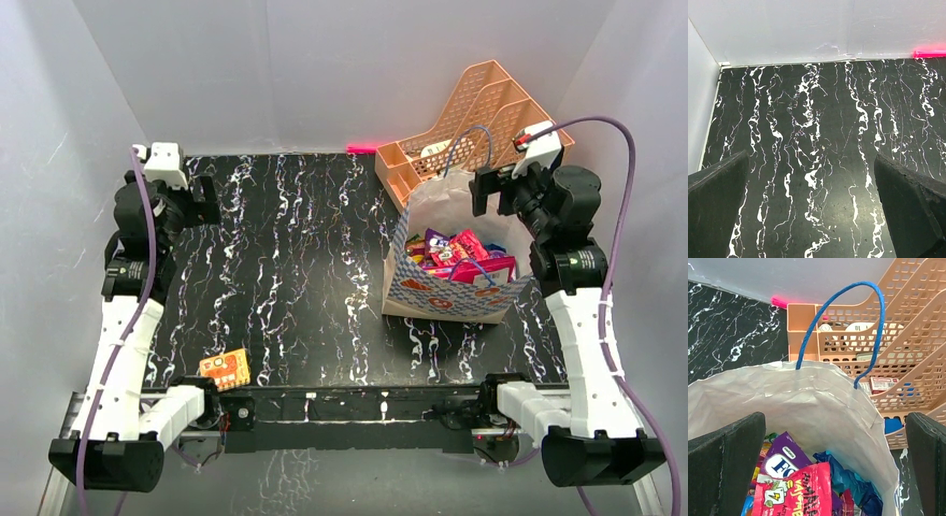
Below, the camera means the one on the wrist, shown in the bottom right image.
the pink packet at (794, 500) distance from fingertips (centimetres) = 20.6
